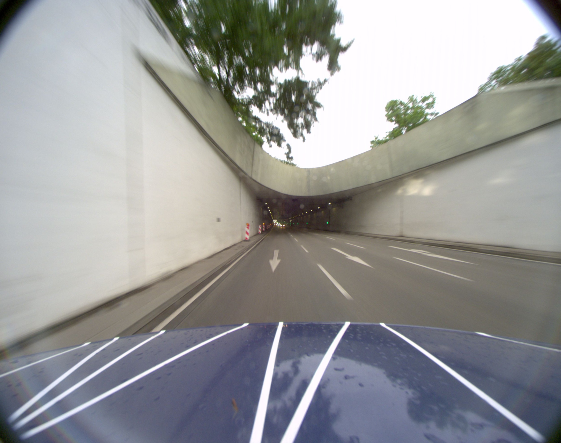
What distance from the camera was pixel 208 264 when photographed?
756 cm

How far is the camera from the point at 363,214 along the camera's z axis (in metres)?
23.2

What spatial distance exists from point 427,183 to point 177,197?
1516 cm

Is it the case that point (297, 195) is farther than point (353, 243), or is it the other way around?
point (297, 195)

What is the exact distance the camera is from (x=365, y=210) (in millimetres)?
22788

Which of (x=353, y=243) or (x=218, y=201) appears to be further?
(x=353, y=243)

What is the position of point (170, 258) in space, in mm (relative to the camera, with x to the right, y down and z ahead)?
(-3118, 965, 5512)

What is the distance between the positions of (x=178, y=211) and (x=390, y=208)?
1754 centimetres

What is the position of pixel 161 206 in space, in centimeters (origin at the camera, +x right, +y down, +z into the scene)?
(-314, -45, 516)

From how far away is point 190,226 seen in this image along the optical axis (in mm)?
6784

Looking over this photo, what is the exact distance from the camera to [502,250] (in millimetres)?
8896

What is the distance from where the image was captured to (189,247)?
6.57 metres

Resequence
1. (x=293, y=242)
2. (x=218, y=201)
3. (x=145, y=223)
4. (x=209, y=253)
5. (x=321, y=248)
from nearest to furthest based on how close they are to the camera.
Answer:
(x=145, y=223)
(x=209, y=253)
(x=218, y=201)
(x=321, y=248)
(x=293, y=242)

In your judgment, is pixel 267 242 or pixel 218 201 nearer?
pixel 218 201

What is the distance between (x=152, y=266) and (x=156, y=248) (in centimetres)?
44

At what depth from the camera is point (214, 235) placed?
9.21 meters

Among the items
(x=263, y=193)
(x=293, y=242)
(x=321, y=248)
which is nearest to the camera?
(x=321, y=248)

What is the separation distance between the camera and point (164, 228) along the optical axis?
526 centimetres

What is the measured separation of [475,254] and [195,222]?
39.7 feet

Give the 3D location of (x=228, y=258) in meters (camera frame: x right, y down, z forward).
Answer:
(-2.38, 1.55, 8.77)

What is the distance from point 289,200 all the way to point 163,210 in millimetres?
25371

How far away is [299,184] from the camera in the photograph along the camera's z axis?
25340 mm

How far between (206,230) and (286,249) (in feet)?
18.0
